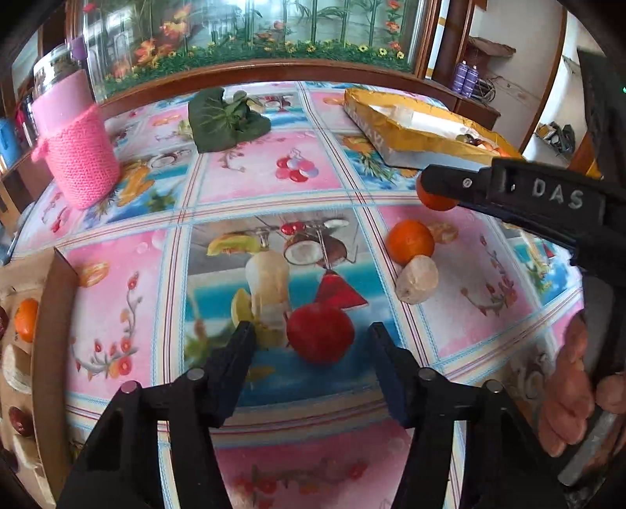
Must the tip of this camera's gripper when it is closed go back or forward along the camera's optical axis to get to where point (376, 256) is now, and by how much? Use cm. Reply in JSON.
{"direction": "forward", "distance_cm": 3.1}

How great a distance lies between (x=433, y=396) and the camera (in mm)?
62

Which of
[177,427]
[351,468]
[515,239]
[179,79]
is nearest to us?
[177,427]

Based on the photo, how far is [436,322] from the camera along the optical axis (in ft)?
0.447

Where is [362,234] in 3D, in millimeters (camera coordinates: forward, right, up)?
(172, 37, 21)

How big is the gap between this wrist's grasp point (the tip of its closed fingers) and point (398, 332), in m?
0.052

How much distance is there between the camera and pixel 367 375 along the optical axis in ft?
0.382

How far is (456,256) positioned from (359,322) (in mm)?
105

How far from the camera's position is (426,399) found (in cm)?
6.2

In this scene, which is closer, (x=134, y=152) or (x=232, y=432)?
(x=232, y=432)

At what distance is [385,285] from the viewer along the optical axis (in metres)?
0.149

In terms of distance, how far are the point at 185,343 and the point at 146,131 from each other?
36.1cm

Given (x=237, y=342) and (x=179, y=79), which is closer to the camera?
(x=237, y=342)

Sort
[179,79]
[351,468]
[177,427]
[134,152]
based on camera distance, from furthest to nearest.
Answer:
[179,79] > [134,152] > [351,468] > [177,427]

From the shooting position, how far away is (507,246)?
18.6cm

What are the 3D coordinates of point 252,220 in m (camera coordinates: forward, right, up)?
(0.172, -0.044, 0.032)

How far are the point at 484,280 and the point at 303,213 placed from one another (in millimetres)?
158

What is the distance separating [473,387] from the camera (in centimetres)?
6.3

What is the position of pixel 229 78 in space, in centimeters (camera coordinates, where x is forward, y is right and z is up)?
(80.7, -37.4, 84.0)

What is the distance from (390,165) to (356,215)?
0.314 ft

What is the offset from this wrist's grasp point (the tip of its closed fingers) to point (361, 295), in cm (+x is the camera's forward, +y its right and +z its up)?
(1.3, 3.1, 1.6)

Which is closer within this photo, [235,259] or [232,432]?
[232,432]

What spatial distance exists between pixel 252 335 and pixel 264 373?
0.073 ft

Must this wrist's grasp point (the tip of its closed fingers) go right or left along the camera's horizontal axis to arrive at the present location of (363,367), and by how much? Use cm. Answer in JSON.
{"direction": "right", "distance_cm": 2.8}

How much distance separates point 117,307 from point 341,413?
15.5 centimetres

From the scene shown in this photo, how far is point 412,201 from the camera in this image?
20.2 centimetres

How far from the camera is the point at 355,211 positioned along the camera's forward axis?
185mm
